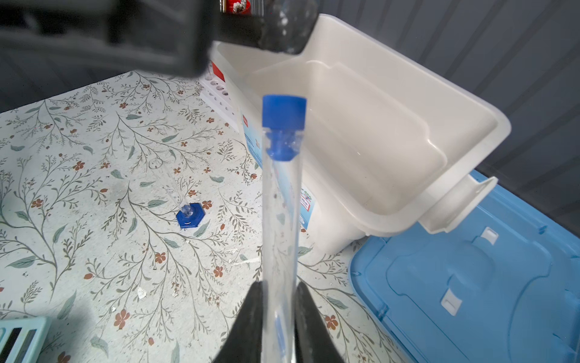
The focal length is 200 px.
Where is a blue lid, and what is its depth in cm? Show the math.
Pixel: (282, 109)
Edge pixels: (262, 111), (305, 113)
Size in pixels = sqrt((305 - 262)^2 + (113 - 111)^2) = 43 px
Actual size: about 1.4 cm
Distance = focal length * actual size / size in pixels = 200 * 1.4 / 43 = 6.5 cm
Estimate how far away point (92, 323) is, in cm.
25.0
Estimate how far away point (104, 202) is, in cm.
33.8
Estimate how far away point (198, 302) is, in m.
0.27
